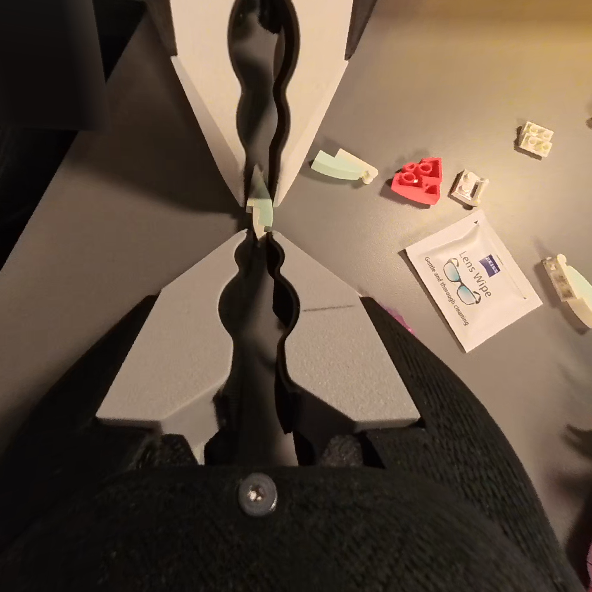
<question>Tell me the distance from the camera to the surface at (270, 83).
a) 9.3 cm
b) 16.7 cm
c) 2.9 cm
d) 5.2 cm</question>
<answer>b</answer>
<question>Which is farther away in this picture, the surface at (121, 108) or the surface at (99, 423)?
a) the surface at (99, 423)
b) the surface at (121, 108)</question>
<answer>b</answer>
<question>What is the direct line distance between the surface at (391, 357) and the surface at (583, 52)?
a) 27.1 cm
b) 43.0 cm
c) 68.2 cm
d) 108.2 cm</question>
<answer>a</answer>
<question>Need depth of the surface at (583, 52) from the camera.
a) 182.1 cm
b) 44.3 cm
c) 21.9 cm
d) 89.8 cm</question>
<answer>c</answer>
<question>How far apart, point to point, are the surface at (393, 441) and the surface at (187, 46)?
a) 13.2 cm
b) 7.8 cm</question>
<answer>a</answer>
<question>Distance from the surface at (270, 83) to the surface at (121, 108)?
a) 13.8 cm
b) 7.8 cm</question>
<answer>b</answer>
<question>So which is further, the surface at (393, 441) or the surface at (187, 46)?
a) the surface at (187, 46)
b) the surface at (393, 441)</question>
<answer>a</answer>
